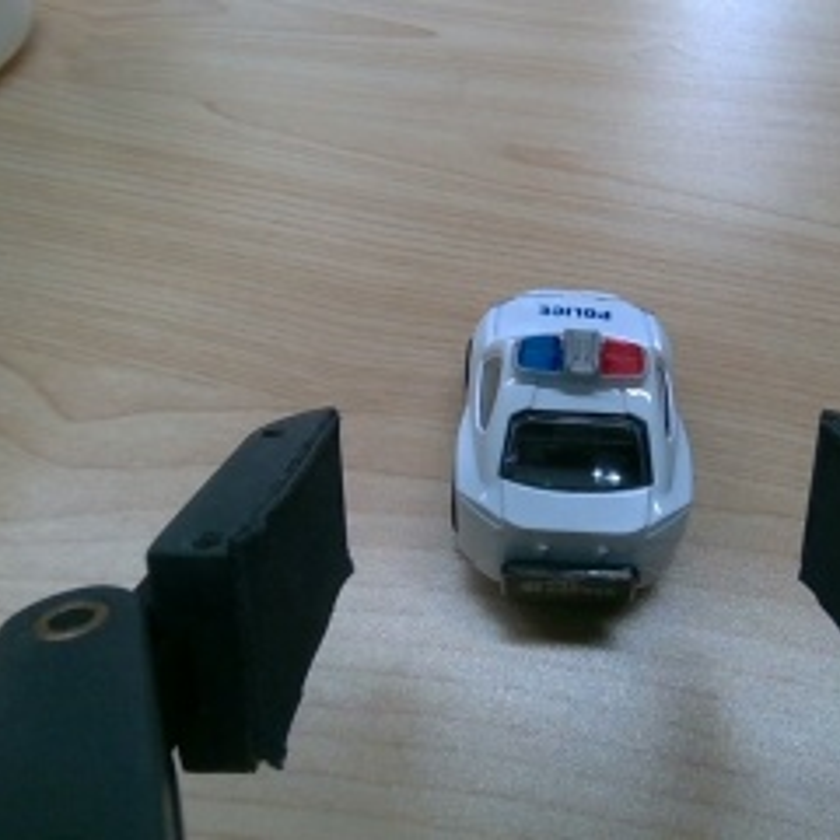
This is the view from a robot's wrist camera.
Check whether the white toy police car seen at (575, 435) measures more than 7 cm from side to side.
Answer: no
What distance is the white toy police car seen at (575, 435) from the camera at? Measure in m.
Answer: I'd estimate 0.124 m.
